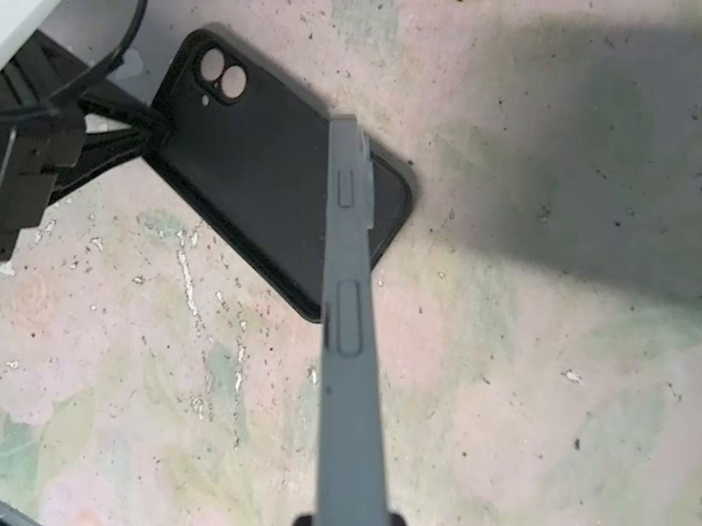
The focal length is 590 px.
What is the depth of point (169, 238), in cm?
31.3
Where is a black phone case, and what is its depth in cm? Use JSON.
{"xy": [243, 155], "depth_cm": 29.7}
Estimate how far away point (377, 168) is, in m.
0.264
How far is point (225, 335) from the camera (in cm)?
29.0
